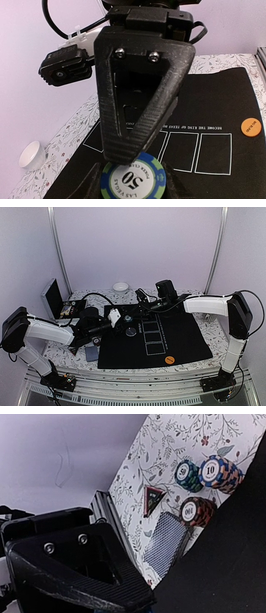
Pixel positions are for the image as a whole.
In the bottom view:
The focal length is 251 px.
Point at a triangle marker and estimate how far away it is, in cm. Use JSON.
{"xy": [153, 499], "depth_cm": 44.6}
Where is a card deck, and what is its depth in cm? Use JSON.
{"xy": [167, 541], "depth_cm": 36.7}
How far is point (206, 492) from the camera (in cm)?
34.3
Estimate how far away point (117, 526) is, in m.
0.575
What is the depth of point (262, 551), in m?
0.242
